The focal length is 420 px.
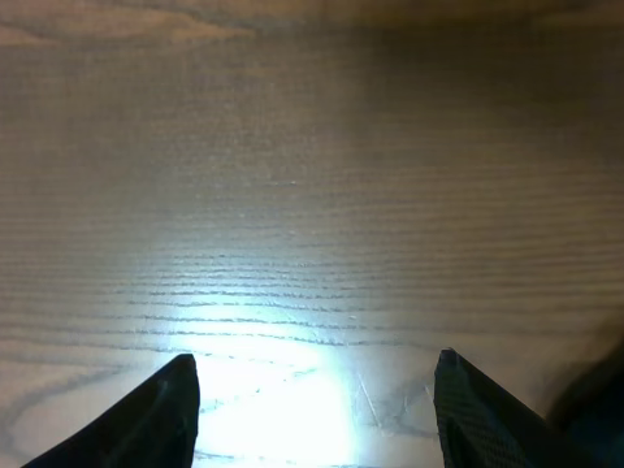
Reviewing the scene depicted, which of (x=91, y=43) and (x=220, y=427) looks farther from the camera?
(x=220, y=427)

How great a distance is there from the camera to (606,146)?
21.9 cm

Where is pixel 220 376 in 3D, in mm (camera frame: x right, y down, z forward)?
(-53, 83, 245)

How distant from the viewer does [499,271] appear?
23.1 cm

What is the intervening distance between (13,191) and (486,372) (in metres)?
0.28

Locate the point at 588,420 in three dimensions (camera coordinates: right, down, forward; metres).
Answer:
(0.152, 0.102, 0.229)

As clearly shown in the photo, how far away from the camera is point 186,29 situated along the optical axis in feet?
0.71

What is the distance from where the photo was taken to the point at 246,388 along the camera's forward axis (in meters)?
0.25

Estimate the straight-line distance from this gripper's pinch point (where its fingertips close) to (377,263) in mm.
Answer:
143

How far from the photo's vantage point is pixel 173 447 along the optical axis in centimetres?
8.1

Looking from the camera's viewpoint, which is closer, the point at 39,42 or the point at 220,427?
the point at 39,42

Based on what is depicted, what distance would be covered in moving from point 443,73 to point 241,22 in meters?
0.11

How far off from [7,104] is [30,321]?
0.12 metres

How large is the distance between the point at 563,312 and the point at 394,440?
0.12 meters

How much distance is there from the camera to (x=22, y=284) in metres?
0.24

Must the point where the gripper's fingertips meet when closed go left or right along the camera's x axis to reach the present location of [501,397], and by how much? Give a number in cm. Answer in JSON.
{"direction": "right", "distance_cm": 3.2}

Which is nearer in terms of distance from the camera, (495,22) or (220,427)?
(495,22)

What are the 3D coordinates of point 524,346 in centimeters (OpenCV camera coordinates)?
(12.1, 6.4, 23.8)

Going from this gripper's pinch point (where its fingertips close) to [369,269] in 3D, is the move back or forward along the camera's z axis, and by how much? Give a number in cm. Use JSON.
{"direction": "forward", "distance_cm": 13.8}

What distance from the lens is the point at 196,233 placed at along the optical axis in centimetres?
23.3

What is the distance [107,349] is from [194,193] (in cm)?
10.6

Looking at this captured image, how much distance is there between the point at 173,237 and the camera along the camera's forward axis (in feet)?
0.77

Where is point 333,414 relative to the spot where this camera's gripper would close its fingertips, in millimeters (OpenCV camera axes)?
(13, 71, 152)

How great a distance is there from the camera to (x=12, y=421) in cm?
25.4

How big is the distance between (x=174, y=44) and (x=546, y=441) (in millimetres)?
228
